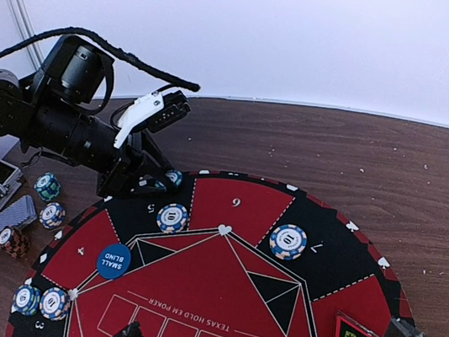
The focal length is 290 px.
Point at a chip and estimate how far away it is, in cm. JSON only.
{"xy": [287, 241], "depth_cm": 31.2}
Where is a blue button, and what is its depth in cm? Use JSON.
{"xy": [114, 259], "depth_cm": 30.8}
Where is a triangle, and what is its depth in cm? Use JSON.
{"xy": [269, 287], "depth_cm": 28.6}
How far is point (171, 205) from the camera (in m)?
0.353
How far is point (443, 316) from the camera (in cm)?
24.7
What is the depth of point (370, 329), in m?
0.244
